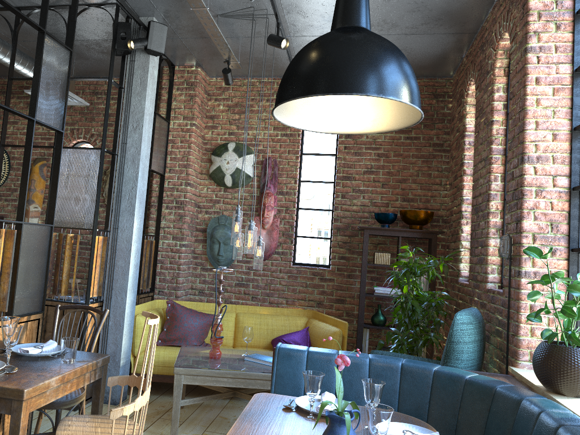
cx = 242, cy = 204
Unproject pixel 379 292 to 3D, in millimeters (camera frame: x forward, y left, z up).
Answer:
(4906, -1345, -864)

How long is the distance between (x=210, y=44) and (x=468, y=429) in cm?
391

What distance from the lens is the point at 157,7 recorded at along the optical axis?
4202 mm

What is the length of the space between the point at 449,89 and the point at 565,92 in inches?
97.3

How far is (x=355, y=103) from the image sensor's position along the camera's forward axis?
2014 mm

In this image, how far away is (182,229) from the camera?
210 inches

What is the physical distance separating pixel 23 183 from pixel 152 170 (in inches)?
78.8

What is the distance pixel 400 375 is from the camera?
2.68m

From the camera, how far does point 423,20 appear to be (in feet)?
13.3

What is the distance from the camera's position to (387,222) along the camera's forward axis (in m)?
4.92

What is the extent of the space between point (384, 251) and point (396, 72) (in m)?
3.91

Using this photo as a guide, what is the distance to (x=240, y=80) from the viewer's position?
5758mm

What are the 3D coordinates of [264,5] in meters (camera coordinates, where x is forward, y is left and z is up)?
(4.03, -0.17, 1.61)

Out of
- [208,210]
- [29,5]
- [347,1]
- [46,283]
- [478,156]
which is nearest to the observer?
[347,1]

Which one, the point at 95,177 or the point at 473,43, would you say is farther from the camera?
the point at 473,43

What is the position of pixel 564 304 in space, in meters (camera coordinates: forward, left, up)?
(2.37, -1.53, -0.47)

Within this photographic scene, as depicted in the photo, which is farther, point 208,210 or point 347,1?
point 208,210

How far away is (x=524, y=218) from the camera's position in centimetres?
285

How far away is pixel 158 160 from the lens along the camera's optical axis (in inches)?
208

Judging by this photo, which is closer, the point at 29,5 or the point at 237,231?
the point at 237,231

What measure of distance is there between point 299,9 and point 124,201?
215cm

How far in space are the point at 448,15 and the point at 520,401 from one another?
2984mm

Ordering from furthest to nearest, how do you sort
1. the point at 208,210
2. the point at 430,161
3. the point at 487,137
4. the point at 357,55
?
the point at 208,210 → the point at 430,161 → the point at 487,137 → the point at 357,55
